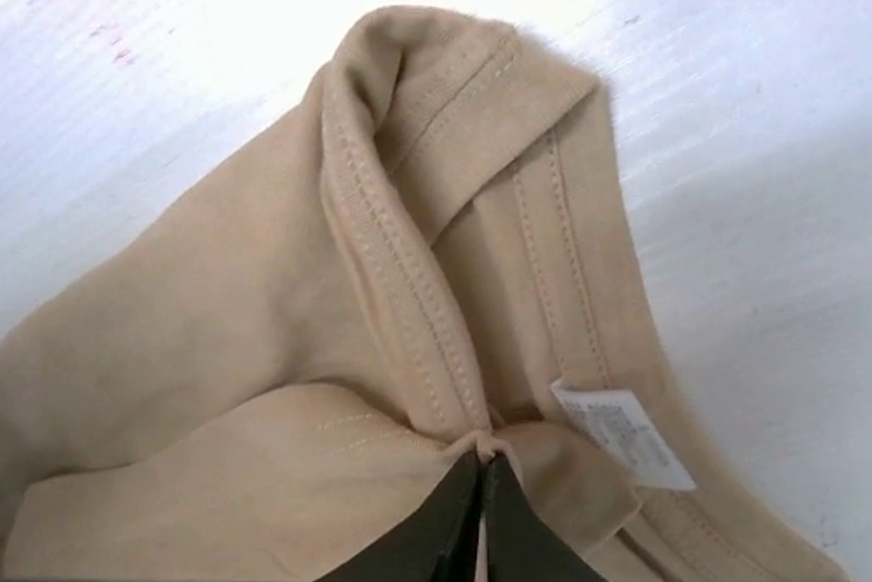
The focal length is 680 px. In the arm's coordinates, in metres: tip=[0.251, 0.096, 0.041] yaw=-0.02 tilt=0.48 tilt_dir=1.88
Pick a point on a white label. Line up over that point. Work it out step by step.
White label: at (617, 433)
Where the gripper would land: (496, 435)
Error right in the image ≈ 0.029 m
Error up in the image ≈ 0.004 m
Image right, in the arm's axes = (cos(yaw), sin(yaw)) = (cos(-0.02), sin(-0.02)) = (1.000, -0.020)
Image up, in the arm's axes = (-sin(yaw), cos(yaw)) = (0.020, 1.000)
Move = error right * image right + error up * image up = 0.029 * (1.000, -0.020) + 0.004 * (0.020, 1.000) = (0.029, 0.003) m
Target = tip + move = (0.251, 0.096) + (0.029, 0.003) = (0.280, 0.099) m
Length of the move = sqrt(0.029^2 + 0.003^2) = 0.029 m
Lined up already (within 0.02 m)? 0.029 >= 0.02, so no
